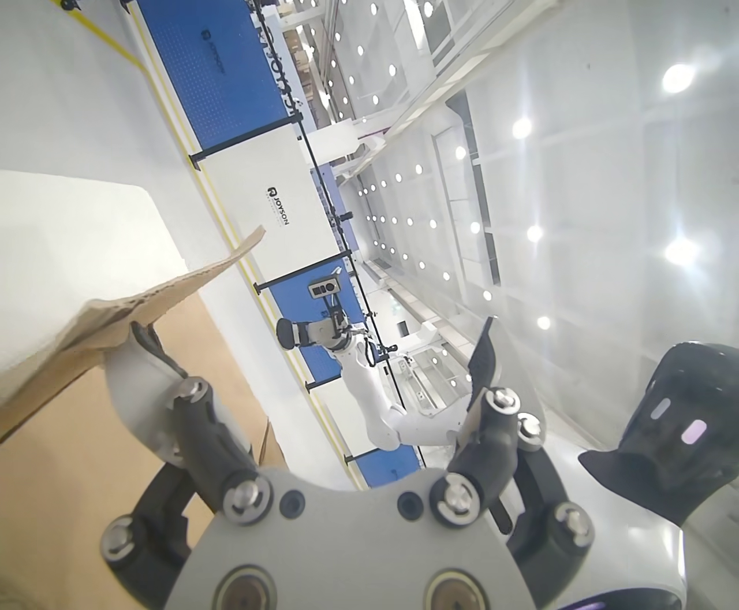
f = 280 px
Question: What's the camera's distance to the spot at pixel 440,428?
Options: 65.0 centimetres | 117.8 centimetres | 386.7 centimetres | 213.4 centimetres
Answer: 65.0 centimetres

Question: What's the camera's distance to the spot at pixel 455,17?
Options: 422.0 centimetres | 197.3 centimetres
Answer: 422.0 centimetres

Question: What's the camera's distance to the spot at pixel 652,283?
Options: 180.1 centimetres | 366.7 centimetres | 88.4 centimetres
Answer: 366.7 centimetres

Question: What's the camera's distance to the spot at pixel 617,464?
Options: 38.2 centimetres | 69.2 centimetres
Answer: 38.2 centimetres

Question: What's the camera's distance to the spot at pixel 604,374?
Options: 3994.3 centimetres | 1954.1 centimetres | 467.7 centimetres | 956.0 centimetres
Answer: 467.7 centimetres

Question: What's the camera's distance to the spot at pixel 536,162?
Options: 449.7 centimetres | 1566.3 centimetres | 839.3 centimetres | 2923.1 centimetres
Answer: 449.7 centimetres

